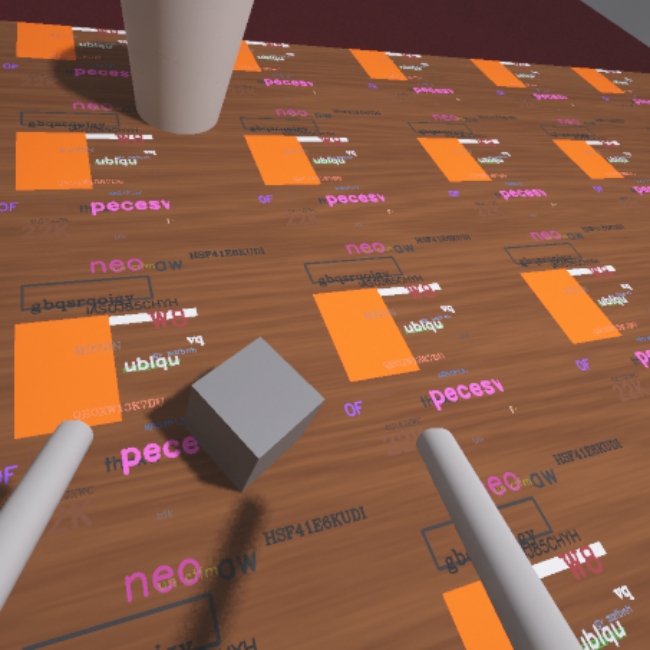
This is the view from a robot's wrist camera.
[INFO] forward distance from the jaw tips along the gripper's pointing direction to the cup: 8 inches
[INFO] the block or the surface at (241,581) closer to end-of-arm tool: The block
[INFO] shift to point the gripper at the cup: Left 2 inches, up 5 inches
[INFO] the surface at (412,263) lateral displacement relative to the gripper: Right 4 inches
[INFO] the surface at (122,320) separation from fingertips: 5 inches
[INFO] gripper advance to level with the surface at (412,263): 8 inches
